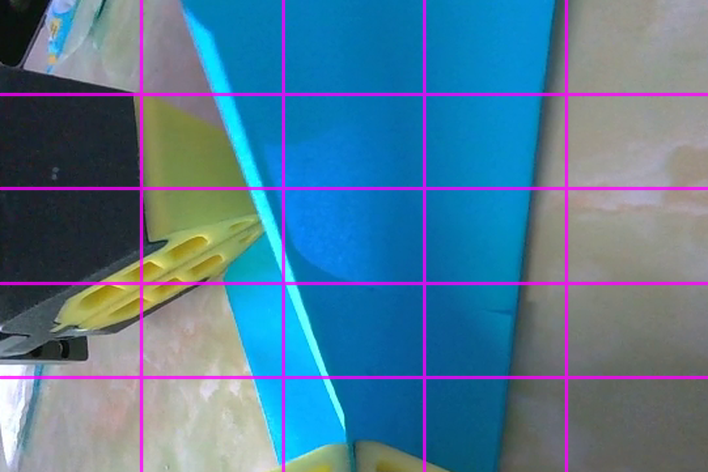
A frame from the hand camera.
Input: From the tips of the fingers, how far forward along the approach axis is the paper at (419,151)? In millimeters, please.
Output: 18
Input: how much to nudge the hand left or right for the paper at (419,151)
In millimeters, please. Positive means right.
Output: 11
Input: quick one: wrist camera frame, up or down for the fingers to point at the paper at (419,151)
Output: up
